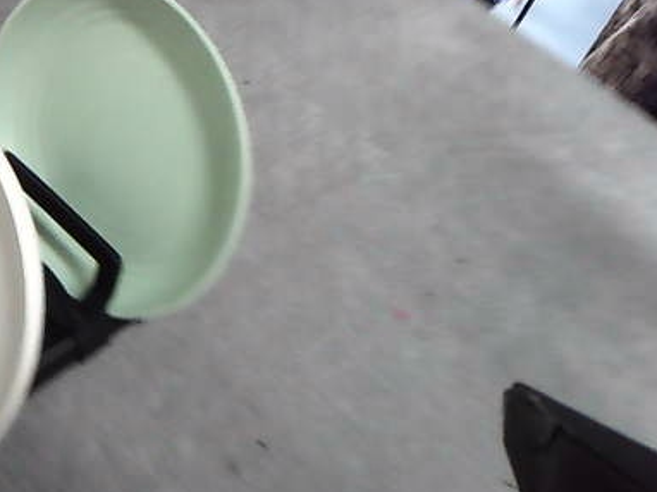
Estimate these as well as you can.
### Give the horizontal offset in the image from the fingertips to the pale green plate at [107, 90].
84 millimetres left to line up with the pale green plate at [107, 90].

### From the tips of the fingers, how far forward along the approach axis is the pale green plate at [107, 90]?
367 millimetres ahead.

